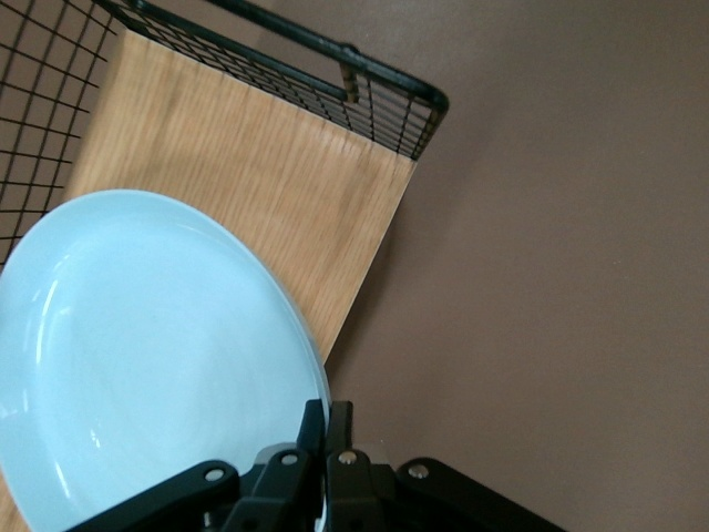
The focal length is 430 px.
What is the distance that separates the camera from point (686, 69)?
1.083 feet

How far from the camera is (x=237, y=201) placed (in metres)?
0.198

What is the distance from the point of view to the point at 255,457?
173 mm

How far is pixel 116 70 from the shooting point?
0.194m

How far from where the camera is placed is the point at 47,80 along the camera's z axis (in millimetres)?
358

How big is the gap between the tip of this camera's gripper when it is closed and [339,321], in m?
0.051

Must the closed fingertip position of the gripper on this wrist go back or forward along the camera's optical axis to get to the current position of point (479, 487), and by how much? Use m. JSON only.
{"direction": "back", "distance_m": 0.061}

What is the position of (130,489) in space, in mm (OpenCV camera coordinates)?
(-104, 101, 194)

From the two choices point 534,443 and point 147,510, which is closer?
point 147,510

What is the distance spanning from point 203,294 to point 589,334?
32.1 centimetres

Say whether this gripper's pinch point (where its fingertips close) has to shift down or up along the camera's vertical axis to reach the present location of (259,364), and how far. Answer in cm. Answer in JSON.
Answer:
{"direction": "up", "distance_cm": 2.1}

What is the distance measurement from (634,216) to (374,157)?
265mm

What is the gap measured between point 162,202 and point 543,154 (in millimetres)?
295

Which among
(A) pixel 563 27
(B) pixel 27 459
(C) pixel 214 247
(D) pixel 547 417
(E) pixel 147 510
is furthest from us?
(D) pixel 547 417

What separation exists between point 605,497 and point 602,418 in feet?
0.243

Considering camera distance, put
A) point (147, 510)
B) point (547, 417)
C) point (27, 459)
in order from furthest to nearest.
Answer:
point (547, 417) > point (27, 459) > point (147, 510)

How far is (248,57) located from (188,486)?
5.53 inches

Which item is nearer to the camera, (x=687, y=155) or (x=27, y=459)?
(x=27, y=459)

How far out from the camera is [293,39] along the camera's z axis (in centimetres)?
10.9

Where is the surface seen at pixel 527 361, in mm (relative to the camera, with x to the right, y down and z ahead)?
(146, 80, 365)

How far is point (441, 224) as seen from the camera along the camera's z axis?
13.96 inches

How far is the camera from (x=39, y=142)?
0.366 metres

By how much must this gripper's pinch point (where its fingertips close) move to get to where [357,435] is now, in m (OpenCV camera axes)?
(0.011, 0.089, 0.217)

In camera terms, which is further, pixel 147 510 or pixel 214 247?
pixel 214 247

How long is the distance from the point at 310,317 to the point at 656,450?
35.4cm

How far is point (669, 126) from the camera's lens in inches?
13.22

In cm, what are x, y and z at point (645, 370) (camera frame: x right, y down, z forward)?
(24.4, 8.7, 36.0)
